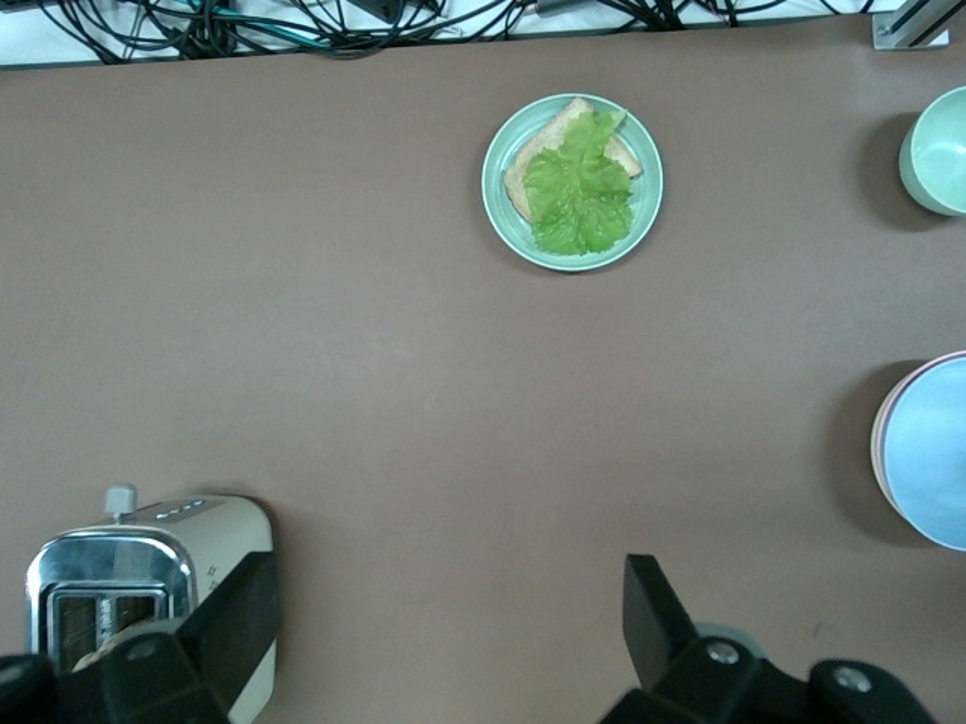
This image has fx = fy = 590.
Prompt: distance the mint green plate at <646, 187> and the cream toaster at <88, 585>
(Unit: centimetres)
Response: Approx. 66.2 centimeters.

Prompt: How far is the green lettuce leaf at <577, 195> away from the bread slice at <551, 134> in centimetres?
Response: Approx. 7.3 centimeters.

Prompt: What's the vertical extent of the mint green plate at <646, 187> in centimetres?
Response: Approx. 2.0 centimeters.

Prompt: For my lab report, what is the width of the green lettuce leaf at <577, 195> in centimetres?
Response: Approx. 10.9 centimeters.

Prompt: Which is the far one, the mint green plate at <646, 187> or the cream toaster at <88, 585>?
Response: The mint green plate.

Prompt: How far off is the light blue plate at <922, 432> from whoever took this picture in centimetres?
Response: Approx. 62.8 centimeters.

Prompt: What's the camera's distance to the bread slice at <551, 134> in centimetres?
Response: Approx. 63.6 centimeters.

